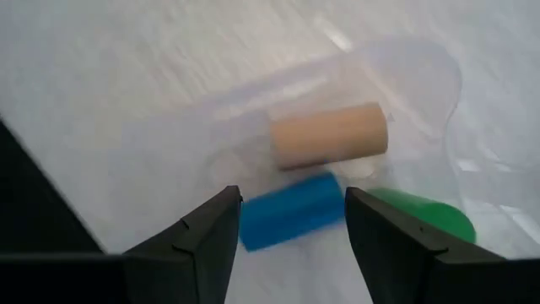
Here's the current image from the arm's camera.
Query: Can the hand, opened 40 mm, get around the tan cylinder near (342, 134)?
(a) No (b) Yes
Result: (b)
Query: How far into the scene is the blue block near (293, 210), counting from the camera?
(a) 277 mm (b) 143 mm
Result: (b)
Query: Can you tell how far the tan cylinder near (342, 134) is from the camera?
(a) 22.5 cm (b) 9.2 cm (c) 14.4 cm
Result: (c)
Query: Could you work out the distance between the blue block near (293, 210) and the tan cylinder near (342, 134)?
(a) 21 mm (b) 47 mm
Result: (b)
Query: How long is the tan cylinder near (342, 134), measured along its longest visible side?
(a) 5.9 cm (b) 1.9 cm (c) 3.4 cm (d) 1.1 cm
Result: (a)
